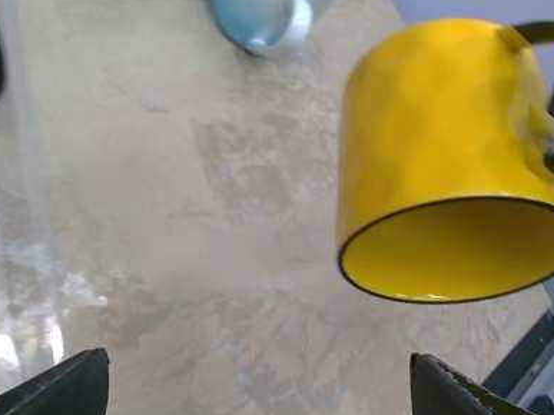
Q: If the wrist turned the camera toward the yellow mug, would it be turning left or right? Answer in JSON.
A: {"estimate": "right"}
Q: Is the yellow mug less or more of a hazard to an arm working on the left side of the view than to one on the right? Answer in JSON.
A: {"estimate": "less"}
